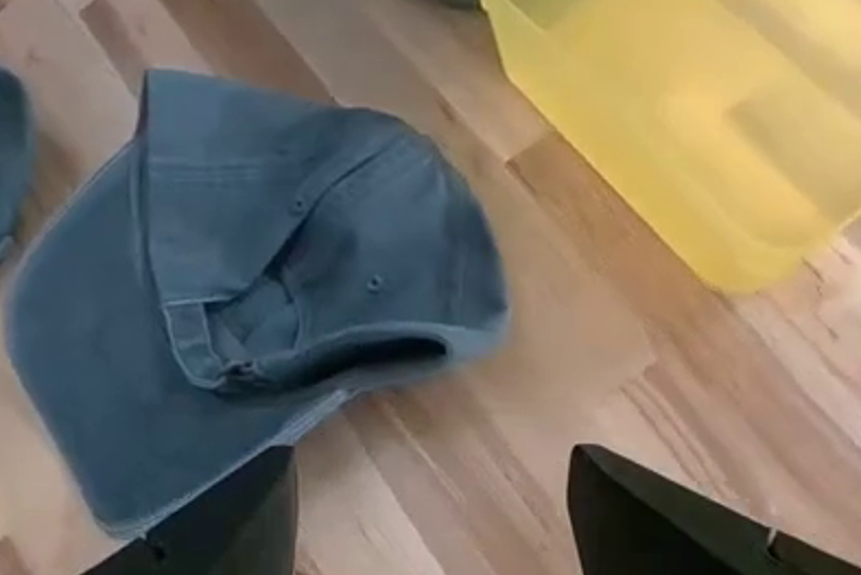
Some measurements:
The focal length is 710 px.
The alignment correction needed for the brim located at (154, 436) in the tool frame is 11.4 cm left and 9.4 cm down.
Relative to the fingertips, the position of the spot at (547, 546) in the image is lower.
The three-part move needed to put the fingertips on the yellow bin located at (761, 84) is 16.9 cm right, 5.9 cm up and 25.9 cm forward.
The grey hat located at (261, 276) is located 25.0 cm from the end effector's fingertips.
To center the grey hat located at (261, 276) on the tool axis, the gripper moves 6.8 cm left and 3.0 cm down.
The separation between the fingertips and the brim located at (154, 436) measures 24.4 cm.
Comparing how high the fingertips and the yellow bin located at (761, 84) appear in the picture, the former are lower.
